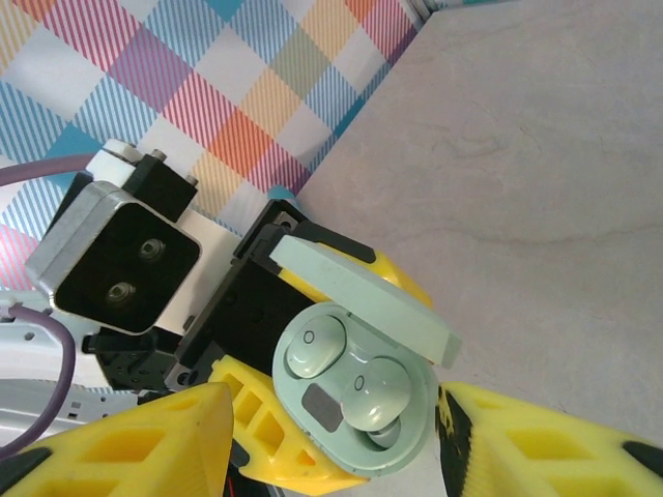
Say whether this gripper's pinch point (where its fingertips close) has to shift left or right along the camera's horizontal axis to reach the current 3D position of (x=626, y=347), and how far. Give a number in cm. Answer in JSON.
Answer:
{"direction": "right", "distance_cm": 22.6}

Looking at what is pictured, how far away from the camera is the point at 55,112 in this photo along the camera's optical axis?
1.842ft

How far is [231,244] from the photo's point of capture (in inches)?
7.71

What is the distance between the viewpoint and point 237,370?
5.65 inches

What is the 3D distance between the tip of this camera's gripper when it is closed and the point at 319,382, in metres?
0.03

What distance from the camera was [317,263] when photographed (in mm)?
108

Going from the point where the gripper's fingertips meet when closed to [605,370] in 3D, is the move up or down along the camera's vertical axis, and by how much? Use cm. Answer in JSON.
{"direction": "down", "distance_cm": 5.7}

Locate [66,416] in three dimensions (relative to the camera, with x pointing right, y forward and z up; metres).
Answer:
(-0.245, 0.379, -0.157)

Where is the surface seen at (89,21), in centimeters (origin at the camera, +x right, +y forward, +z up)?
(-32.0, 54.5, 30.9)

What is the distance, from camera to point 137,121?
615 mm

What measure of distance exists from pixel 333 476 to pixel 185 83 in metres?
0.64

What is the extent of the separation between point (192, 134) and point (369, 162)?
291mm

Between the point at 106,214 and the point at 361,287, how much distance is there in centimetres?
9.0

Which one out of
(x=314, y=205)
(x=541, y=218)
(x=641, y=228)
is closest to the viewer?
(x=641, y=228)

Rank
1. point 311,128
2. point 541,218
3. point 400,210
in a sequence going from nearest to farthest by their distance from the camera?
1. point 541,218
2. point 400,210
3. point 311,128

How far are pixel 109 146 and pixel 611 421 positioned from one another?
1.180 ft

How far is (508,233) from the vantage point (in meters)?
0.42

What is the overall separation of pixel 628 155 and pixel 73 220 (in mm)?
444

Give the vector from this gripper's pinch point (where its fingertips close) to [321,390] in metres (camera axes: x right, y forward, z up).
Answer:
(-0.003, 0.026, -0.006)

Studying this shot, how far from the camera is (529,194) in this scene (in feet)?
1.39

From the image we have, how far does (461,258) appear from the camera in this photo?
44.1 centimetres

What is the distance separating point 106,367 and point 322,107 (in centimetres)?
61.3

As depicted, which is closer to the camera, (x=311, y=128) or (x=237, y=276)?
(x=237, y=276)

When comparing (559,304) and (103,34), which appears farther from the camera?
(103,34)

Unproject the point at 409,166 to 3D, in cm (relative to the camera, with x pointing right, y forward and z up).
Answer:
(11.7, 57.1, 11.8)

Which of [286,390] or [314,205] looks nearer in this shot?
[286,390]

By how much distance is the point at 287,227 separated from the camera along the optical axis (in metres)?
0.19
